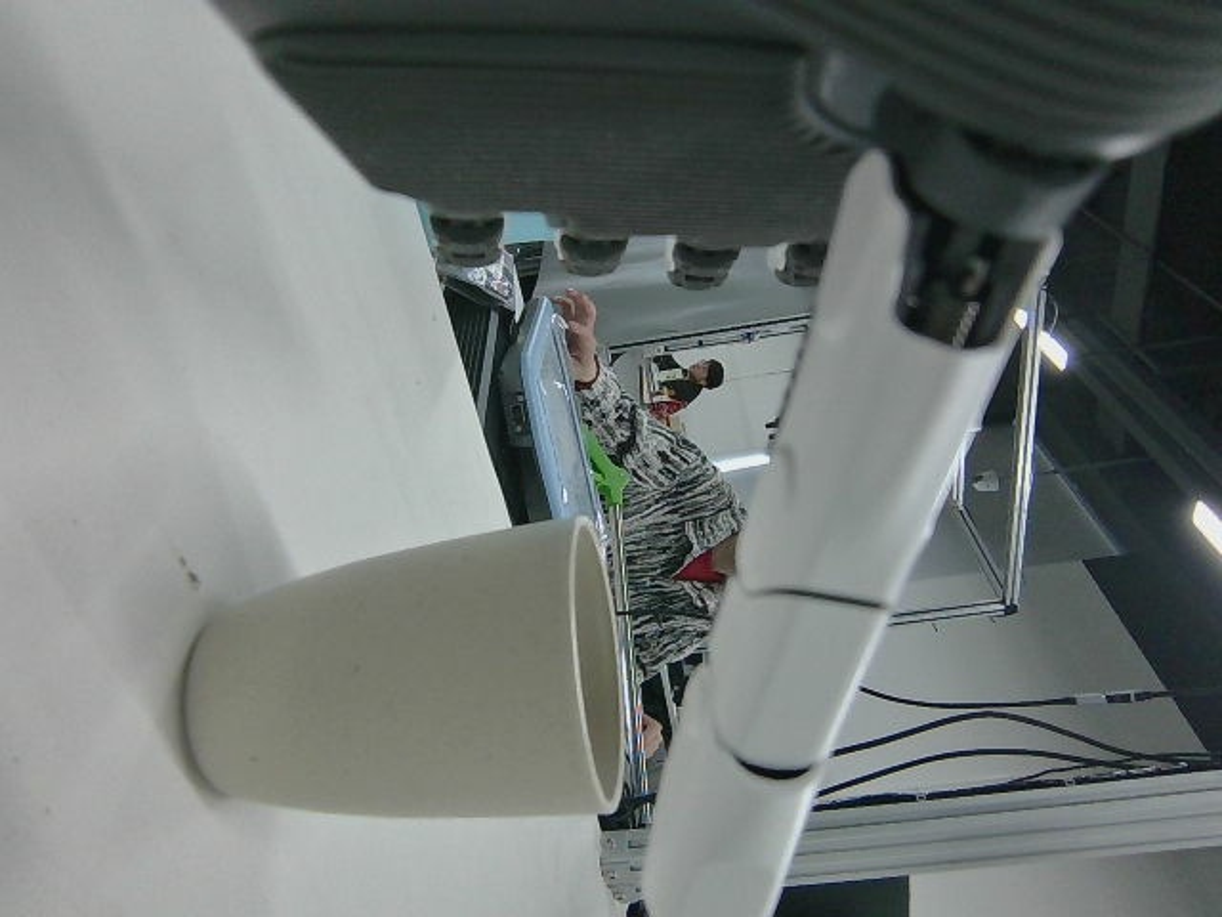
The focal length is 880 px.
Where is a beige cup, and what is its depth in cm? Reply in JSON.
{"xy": [434, 679], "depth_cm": 20.8}
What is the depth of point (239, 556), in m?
0.265
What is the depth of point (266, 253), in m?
0.309
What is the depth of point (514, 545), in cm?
23.0
